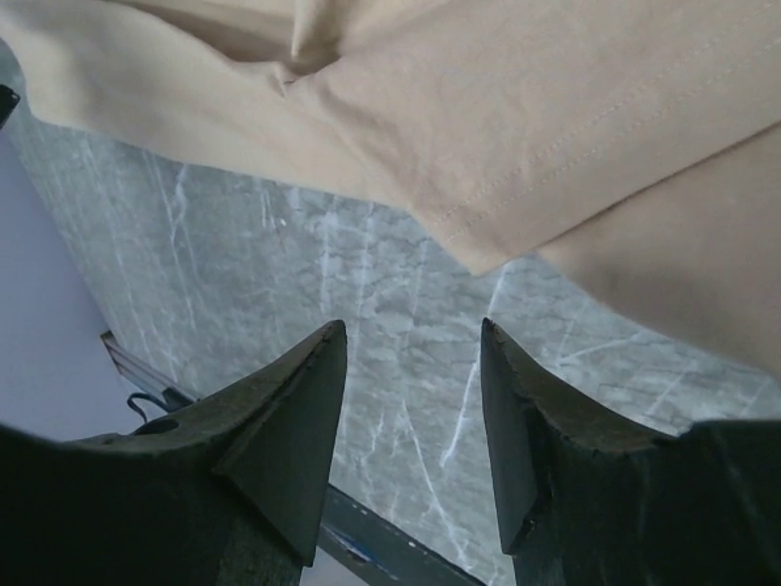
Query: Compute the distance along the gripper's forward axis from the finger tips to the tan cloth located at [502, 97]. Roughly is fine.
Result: That'd be 0.05 m.
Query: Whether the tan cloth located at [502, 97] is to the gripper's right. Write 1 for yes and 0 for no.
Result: 1
